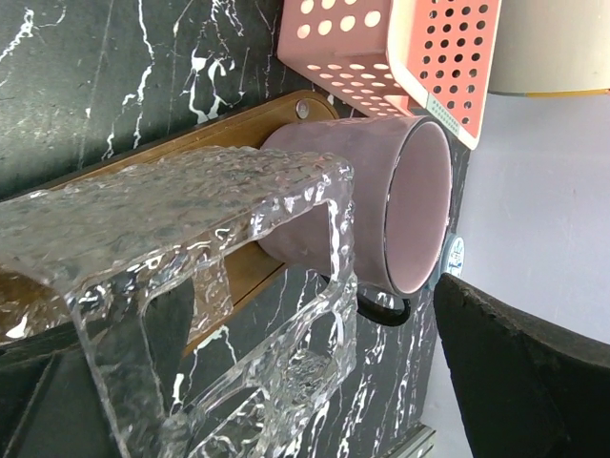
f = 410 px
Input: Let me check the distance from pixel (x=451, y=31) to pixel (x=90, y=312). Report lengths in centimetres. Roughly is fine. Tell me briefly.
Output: The real-world distance between pixel (x=451, y=31) and pixel (x=90, y=312) is approximately 41 cm.
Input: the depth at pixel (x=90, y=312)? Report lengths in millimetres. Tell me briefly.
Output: Pixel (x=90, y=312) sits 81 mm from the camera.
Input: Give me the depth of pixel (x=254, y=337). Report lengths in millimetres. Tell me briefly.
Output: In camera coordinates, pixel (x=254, y=337) has a depth of 290 mm.
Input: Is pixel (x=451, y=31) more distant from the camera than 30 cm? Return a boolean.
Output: True
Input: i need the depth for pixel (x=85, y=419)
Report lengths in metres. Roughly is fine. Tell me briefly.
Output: The estimated depth of pixel (x=85, y=419) from the camera is 0.08 m.
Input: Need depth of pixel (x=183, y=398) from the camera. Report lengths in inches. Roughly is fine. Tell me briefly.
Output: Along the camera's viewing axis, pixel (x=183, y=398) is 10 in out.
